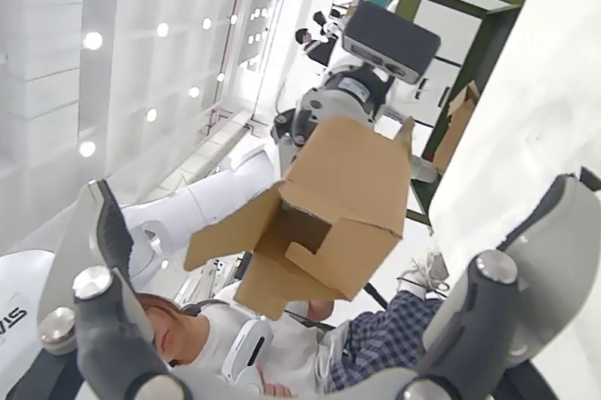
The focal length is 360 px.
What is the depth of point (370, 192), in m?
0.235
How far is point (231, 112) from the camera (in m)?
7.177
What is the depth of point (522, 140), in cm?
47.6
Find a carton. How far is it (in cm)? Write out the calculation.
Position in the image: (348, 180)
Endpoints: (283, 178), (369, 277)
Size in pixels = sqrt((369 - 283)**2 + (277 - 178)**2) = 131 px
Actual size ~ 8.9 cm
Depth = focal length * actual size / size in pixels = 360 * 8.9 / 131 = 24.5 cm
